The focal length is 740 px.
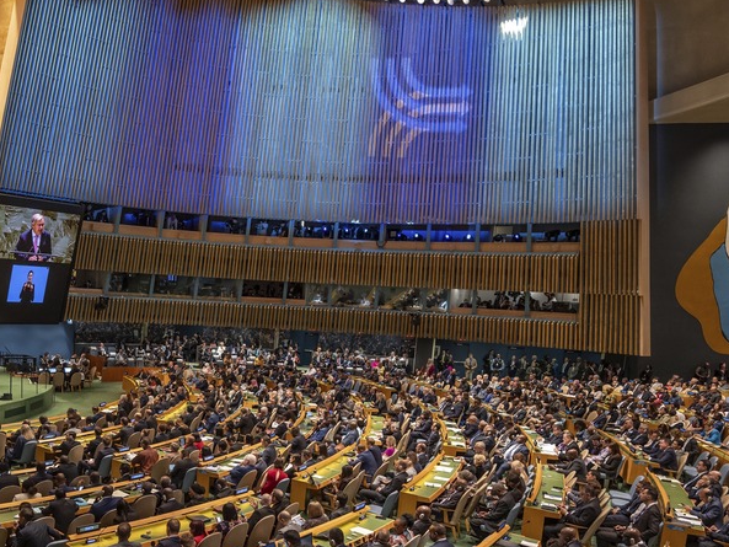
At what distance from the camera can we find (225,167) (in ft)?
98.1

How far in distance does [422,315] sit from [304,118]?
9246mm

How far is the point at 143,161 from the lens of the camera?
90.4 ft

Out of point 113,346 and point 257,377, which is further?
point 113,346

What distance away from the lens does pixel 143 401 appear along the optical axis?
1766 centimetres

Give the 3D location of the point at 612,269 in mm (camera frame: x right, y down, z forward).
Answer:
(8498, 121, 29457)

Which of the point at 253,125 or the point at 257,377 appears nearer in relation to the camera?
the point at 257,377

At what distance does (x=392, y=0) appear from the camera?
3261 cm

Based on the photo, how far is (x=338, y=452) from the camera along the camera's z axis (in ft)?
46.3

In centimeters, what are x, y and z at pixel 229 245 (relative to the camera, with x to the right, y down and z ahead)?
(-559, -109, 3005)

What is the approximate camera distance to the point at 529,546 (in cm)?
892

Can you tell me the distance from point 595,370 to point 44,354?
20.1m

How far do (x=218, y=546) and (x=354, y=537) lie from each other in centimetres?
166

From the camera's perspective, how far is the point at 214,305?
3005 centimetres

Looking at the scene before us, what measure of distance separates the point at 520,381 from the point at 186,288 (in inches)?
521

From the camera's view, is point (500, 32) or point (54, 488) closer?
point (54, 488)

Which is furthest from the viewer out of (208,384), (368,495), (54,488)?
(208,384)

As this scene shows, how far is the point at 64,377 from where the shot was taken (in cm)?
2279

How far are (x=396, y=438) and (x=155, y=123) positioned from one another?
17499mm

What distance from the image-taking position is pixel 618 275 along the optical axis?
29.3 m

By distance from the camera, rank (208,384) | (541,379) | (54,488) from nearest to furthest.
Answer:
1. (54,488)
2. (208,384)
3. (541,379)

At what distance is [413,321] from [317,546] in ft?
77.6

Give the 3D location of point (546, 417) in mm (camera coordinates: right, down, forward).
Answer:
(4264, 3628, 19218)
